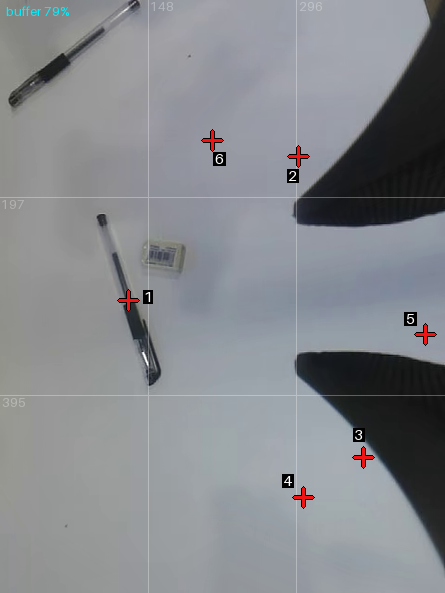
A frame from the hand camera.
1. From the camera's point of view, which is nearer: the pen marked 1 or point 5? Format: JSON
{"value": "point 5"}
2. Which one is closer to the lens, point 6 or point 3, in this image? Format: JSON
{"value": "point 3"}
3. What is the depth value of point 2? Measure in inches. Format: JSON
{"value_in": 14.3}
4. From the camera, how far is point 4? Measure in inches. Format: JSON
{"value_in": 12.8}
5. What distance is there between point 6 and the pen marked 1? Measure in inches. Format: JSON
{"value_in": 6.0}
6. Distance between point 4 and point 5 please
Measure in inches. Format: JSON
{"value_in": 5.6}
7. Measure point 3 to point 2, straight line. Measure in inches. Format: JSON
{"value_in": 9.1}
